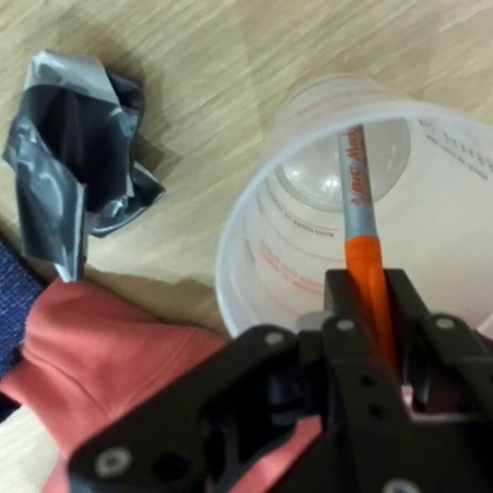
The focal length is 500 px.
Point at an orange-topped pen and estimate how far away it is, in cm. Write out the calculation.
Position in the image: (363, 253)
Edge pixels: (344, 251), (380, 246)
Size in pixels = sqrt((380 - 344)**2 + (251 - 246)**2) = 36 px
True size ~ 1.2 cm
Depth = focal length * true size / size in pixels = 500 * 1.2 / 36 = 16.7 cm
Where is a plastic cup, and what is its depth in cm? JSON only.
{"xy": [468, 222], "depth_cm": 18.1}
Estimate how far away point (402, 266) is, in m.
0.21
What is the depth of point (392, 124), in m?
0.23
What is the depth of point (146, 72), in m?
0.21
